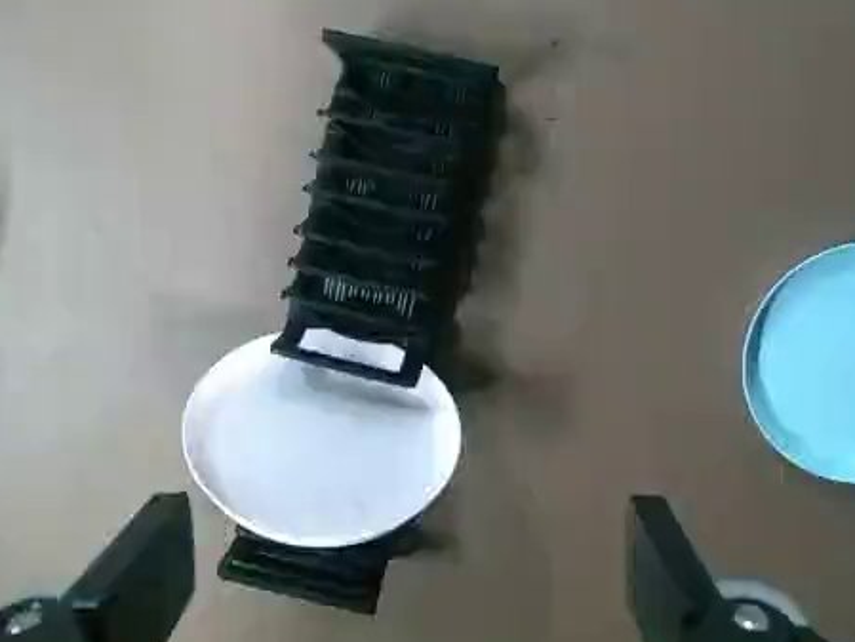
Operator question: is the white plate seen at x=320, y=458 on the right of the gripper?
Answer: no
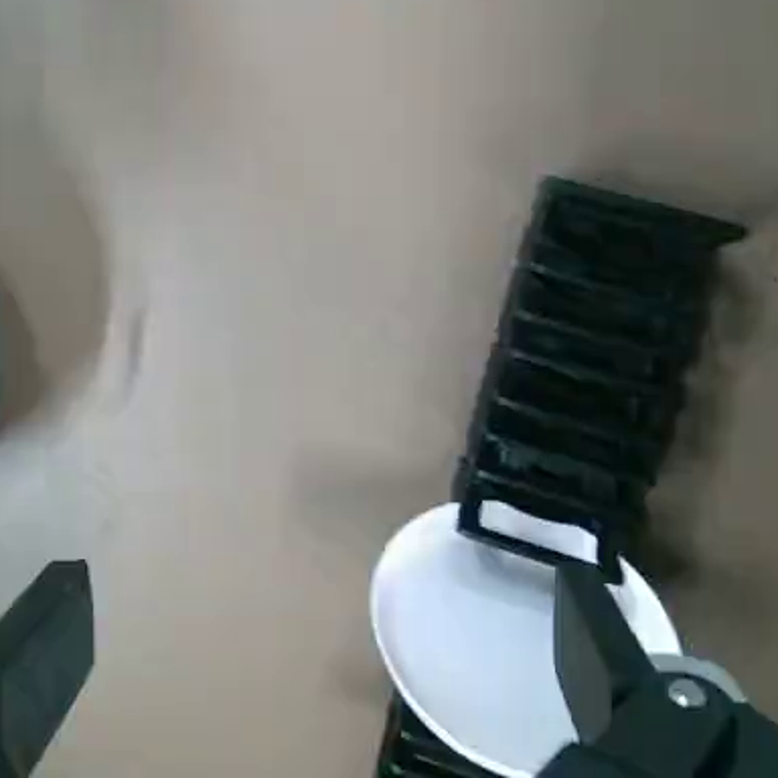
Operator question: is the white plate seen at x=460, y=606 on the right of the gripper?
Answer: yes
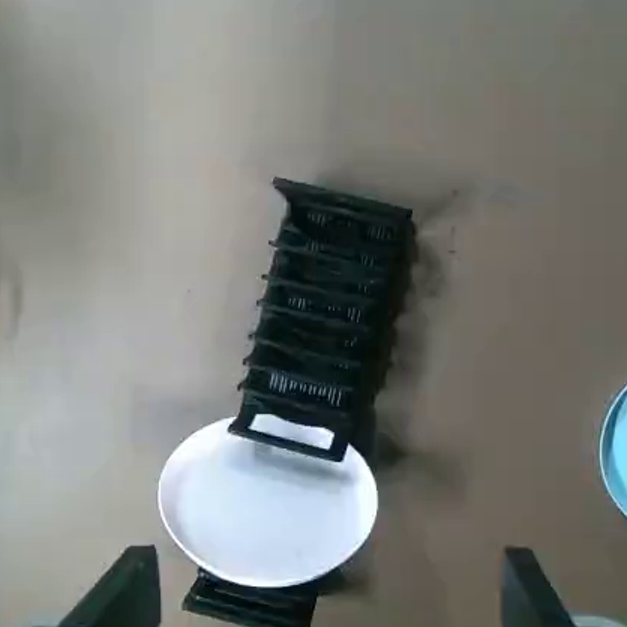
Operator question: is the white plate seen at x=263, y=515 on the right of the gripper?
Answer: no
